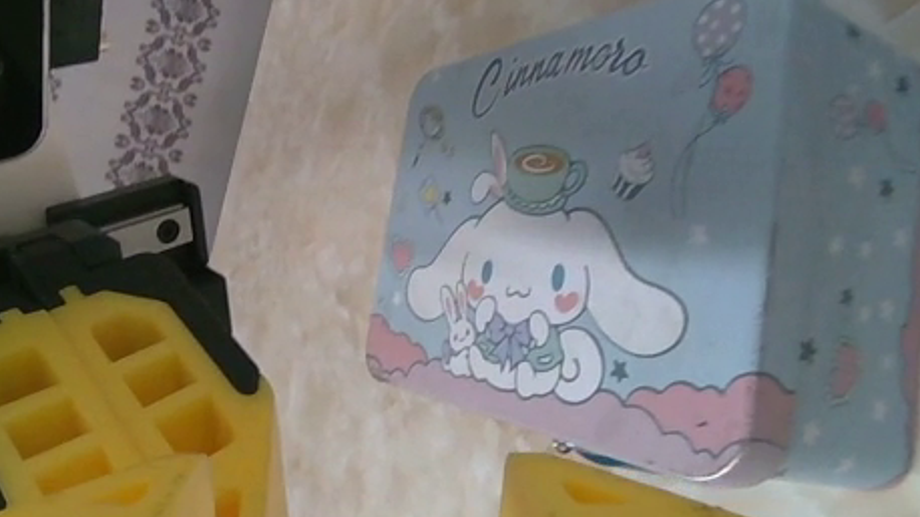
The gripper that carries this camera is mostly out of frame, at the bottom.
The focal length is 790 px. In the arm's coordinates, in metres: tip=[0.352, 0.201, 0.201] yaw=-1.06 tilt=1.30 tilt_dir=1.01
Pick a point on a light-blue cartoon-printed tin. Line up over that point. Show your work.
Light-blue cartoon-printed tin: at (659, 240)
Spot straight below the gripper: right of the image
Error right in the image ≈ -0.033 m
Error up in the image ≈ 0.079 m
Image right, in the arm's axes = (cos(yaw), sin(yaw)) = (cos(-1.06), sin(-1.06)) = (0.489, -0.872)
Image up, in the arm's axes = (-sin(yaw), cos(yaw)) = (0.872, 0.489)
Move = error right × image right + error up × image up = -0.033 × (0.489, -0.872) + 0.079 × (0.872, 0.489) = (0.053, 0.067) m
Goal = tip + move = (0.352, 0.201) + (0.053, 0.067) = (0.405, 0.268) m
Length of the move = √(0.053² + 0.067²) = 0.085 m
Lined up before the move (within 0.02 m)? 0.085 ≥ 0.02, so no
